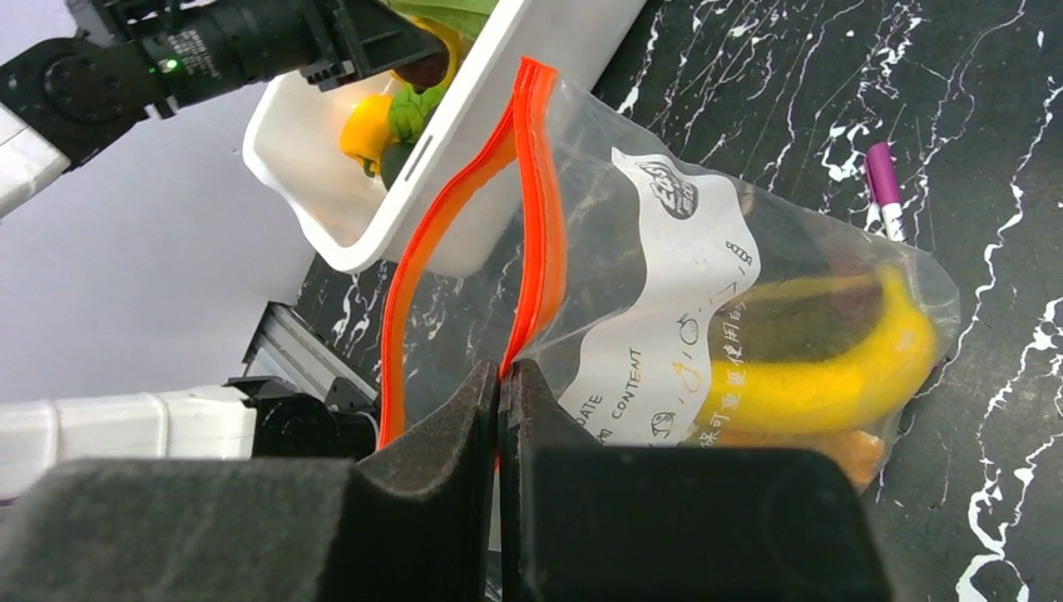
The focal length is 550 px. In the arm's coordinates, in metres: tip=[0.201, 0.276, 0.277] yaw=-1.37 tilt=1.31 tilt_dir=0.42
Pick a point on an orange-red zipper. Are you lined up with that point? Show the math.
Orange-red zipper: pixel (539, 188)
Spot straight below the gripper: (764, 443)
Error right in the image ≈ 0.018 m, after correcting for the viewing angle (in raw pixels, the point is left of the landing spot)
Error up in the image ≈ 0.047 m
Image right, in the arm's axes = (cos(yaw), sin(yaw)) = (cos(-1.37), sin(-1.37)) = (0.199, -0.980)
Image up, in the arm's axes = (-sin(yaw), cos(yaw)) = (0.980, 0.199)
Move = error right × image right + error up × image up = 0.018 × (0.199, -0.980) + 0.047 × (0.980, 0.199) = (0.050, -0.008) m
Target = tip + move = (0.201, 0.276) + (0.050, -0.008) = (0.251, 0.268) m
Length of the move = √(0.050² + (-0.008)²) = 0.051 m
Lined up (within 0.02 m)? 0.051 ≥ 0.02, so no
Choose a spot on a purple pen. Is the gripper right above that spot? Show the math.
Purple pen: pixel (880, 176)
Spot straight below the gripper: (764, 443)
Error right in the image ≈ 0.096 m
Error up in the image ≈ 0.152 m
Image right, in the arm's axes = (cos(yaw), sin(yaw)) = (cos(-1.37), sin(-1.37)) = (0.199, -0.980)
Image up, in the arm's axes = (-sin(yaw), cos(yaw)) = (0.980, 0.199)
Move = error right × image right + error up × image up = 0.096 × (0.199, -0.980) + 0.152 × (0.980, 0.199) = (0.168, -0.064) m
Target = tip + move = (0.201, 0.276) + (0.168, -0.064) = (0.369, 0.212) m
Length of the move = √(0.168² + (-0.064)²) = 0.180 m
Lined up (within 0.02 m)? 0.180 ≥ 0.02, so no
